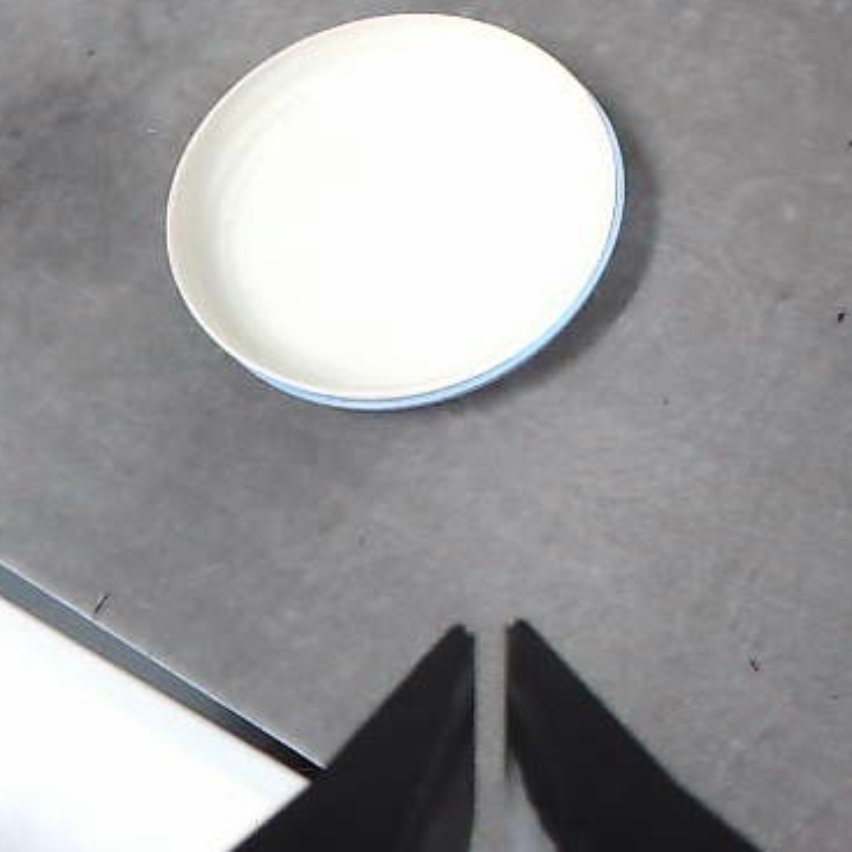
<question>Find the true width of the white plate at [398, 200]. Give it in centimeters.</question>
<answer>19.7 cm</answer>
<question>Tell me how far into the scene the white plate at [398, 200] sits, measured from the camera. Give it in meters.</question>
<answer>0.487 m</answer>
